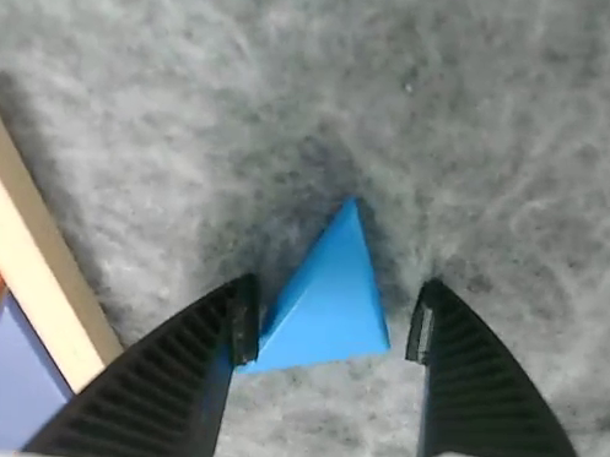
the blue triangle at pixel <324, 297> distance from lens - 111 millimetres
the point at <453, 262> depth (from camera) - 112 millimetres
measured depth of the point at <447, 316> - 107 millimetres
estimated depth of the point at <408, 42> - 88 millimetres
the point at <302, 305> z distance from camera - 112 millimetres
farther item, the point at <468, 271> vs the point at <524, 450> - The point at <468, 271>
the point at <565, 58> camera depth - 89 millimetres
